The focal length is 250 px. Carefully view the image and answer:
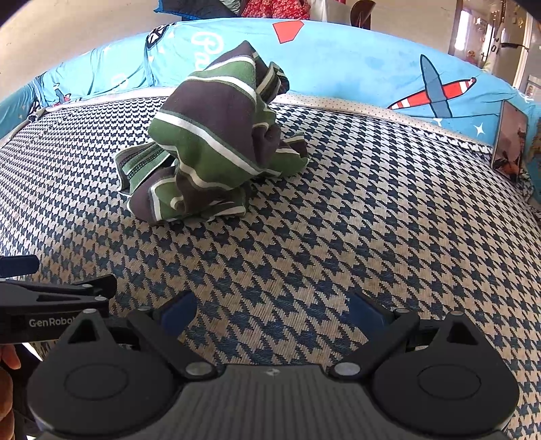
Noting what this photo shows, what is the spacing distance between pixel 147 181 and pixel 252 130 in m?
0.116

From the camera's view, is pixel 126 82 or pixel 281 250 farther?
pixel 126 82

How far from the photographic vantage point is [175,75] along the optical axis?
459 millimetres

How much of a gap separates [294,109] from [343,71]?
0.410ft

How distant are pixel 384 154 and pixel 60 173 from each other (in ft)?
1.718

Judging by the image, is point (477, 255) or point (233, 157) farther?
point (477, 255)

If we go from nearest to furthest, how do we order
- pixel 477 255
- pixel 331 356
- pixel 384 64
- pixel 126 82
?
pixel 331 356 → pixel 477 255 → pixel 384 64 → pixel 126 82

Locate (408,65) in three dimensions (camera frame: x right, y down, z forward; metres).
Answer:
(0.249, -0.310, 0.332)

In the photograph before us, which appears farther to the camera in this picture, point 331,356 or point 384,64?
point 384,64

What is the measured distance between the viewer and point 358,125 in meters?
0.362

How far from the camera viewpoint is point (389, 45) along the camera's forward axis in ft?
1.068

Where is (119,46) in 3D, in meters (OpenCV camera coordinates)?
(-0.410, -0.508, 0.437)

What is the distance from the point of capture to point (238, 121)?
0.159 m

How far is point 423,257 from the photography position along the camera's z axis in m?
0.199

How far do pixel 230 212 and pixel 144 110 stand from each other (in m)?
0.376

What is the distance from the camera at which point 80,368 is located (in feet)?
0.142

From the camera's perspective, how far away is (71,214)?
9.64 inches

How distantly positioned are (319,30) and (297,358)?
1.665ft

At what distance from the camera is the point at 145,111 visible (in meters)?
0.416

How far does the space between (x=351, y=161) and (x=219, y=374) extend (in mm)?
291

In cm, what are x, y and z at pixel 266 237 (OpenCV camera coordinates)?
(-0.5, 0.2, 21.9)

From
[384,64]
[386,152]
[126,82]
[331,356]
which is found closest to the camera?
[331,356]

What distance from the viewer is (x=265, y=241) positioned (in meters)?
0.216
